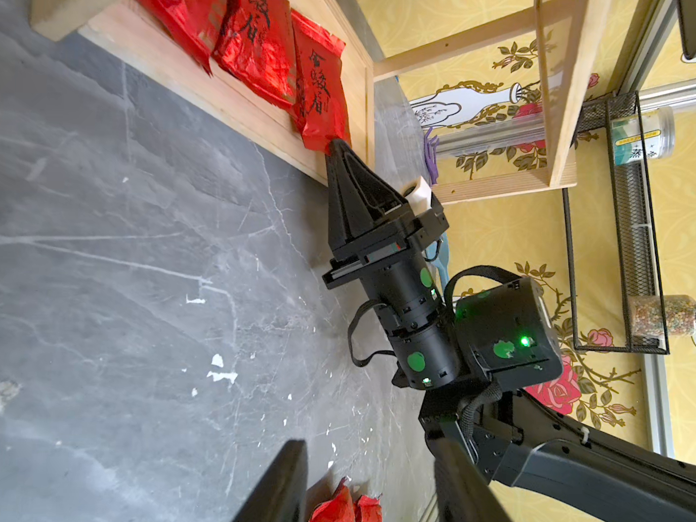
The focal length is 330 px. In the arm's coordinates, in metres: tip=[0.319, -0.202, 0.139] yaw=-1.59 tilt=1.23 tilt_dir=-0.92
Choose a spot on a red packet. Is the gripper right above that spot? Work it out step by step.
Red packet: at (187, 6)
Spot straight below the gripper: (95, 411)
Error right in the picture ≈ -0.001 m
Error up in the picture ≈ 0.179 m
Picture right, in the arm's axes = (cos(yaw), sin(yaw)) = (cos(-1.59), sin(-1.59)) = (-0.019, -1.000)
Picture up, in the arm's axes = (-sin(yaw), cos(yaw)) = (1.000, -0.019)
Move = error right * picture right + error up * picture up = -0.001 * (-0.019, -1.000) + 0.179 * (1.000, -0.019) = (0.179, -0.002) m
Goal = tip + move = (0.319, -0.202) + (0.179, -0.002) = (0.498, -0.204) m
Distance to move = sqrt(0.179^2 + (-0.002)^2) = 0.179 m
Lined up (within 0.02 m)? 0.179 >= 0.02, so no
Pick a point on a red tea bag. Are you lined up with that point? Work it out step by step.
Red tea bag: at (253, 54)
Spot straight below the gripper: (95, 411)
Error right in the picture ≈ 0.039 m
Error up in the picture ≈ 0.186 m
Picture right, in the arm's axes = (cos(yaw), sin(yaw)) = (cos(-1.59), sin(-1.59)) = (-0.019, -1.000)
Picture up, in the arm's axes = (-sin(yaw), cos(yaw)) = (1.000, -0.019)
Move = error right * picture right + error up * picture up = 0.039 * (-0.019, -1.000) + 0.186 * (1.000, -0.019) = (0.185, -0.043) m
Goal = tip + move = (0.319, -0.202) + (0.185, -0.043) = (0.504, -0.245) m
Distance to move = sqrt(0.185^2 + (-0.043)^2) = 0.190 m
Lined up (within 0.02 m)? 0.190 >= 0.02, so no
